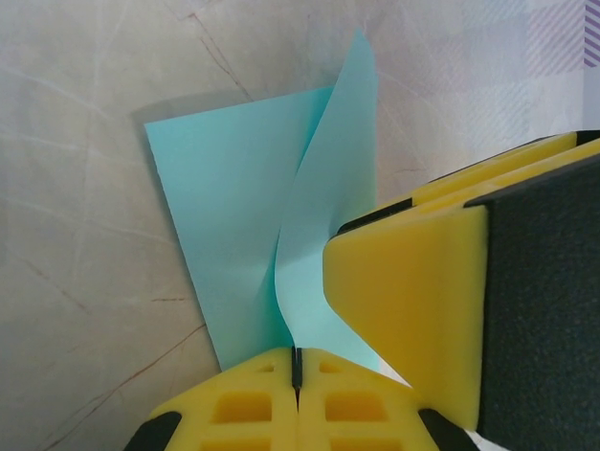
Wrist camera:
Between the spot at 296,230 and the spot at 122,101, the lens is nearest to the spot at 122,101.
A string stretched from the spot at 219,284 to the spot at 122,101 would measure 4.1 centimeters.
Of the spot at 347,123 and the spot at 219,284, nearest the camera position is the spot at 219,284.
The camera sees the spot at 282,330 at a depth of 9.6 centimeters.
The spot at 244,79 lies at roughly 8.4 centimeters from the camera.
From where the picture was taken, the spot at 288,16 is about 9.2 centimeters away.
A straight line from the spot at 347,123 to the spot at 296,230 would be 3.7 centimeters long.
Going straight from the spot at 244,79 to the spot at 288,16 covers 2.3 centimeters.
